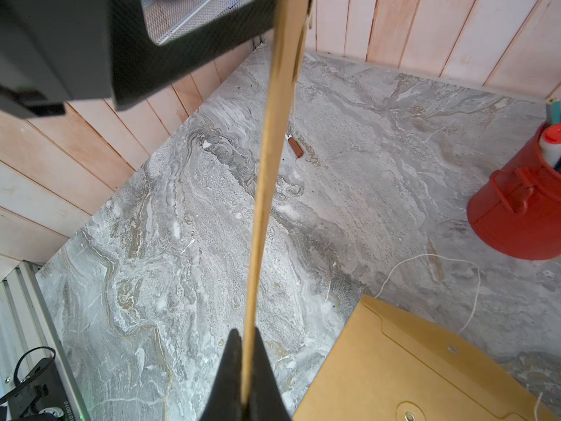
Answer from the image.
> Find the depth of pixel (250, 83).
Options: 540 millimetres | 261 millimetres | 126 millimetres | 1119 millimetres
540 millimetres
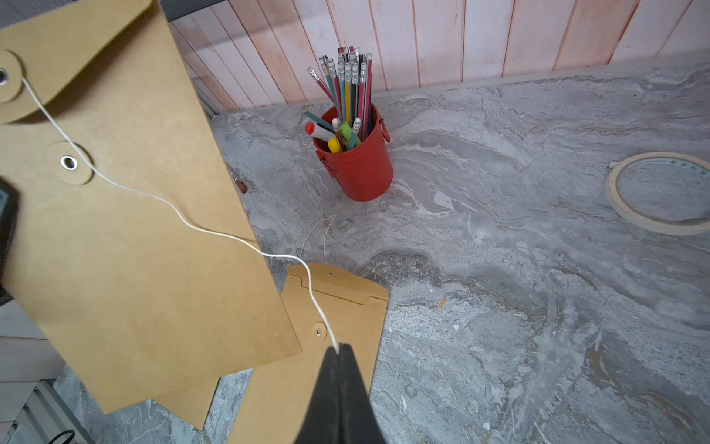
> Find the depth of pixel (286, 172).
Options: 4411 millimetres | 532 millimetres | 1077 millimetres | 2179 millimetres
532 millimetres
